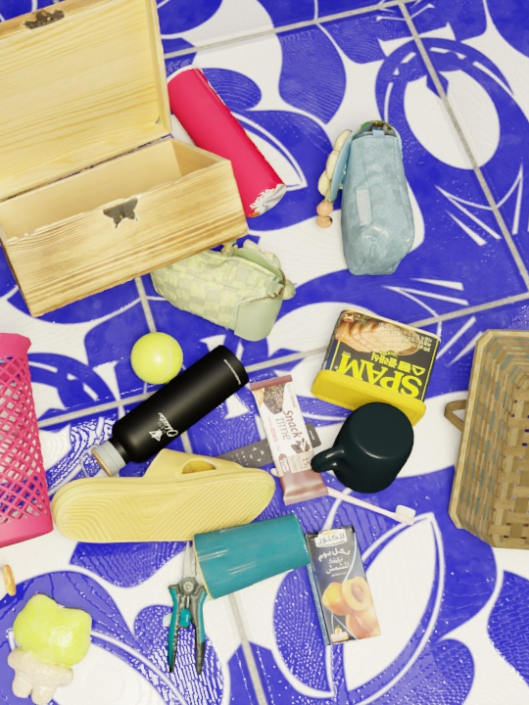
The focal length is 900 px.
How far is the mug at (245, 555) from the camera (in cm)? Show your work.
Opposite edges: (199, 568), (306, 540)
True span across the line of sight ≈ 12.6 cm
Span in pixels = √((306 - 199)² + (568 - 540)²) = 111 px
Depth = focal length × true span / span in pixels = 900 × 12.6 / 111 = 102.2 cm
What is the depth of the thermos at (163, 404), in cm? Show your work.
Opposite edges: (100, 466), (237, 359)
True span across the line of sight ≈ 21.5 cm
Span in pixels = √((237 - 100)² + (466 - 359)²) = 174 px
Depth = focal length × true span / span in pixels = 900 × 21.5 / 174 = 111.2 cm
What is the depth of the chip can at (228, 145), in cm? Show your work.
Opposite edges: (175, 74), (272, 208)
True span across the line of sight ≈ 22.8 cm
Span in pixels = √((272 - 175)² + (208 - 74)²) = 165 px
Depth = focal length × true span / span in pixels = 900 × 22.8 / 165 = 124.4 cm
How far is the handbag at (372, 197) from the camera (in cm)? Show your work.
Opposite edges: (362, 124), (387, 274)
True span across the line of sight ≈ 20.1 cm
Span in pixels = √((387 - 362)² + (274 - 124)²) = 152 px
Depth = focal length × true span / span in pixels = 900 × 20.1 / 152 = 119.0 cm
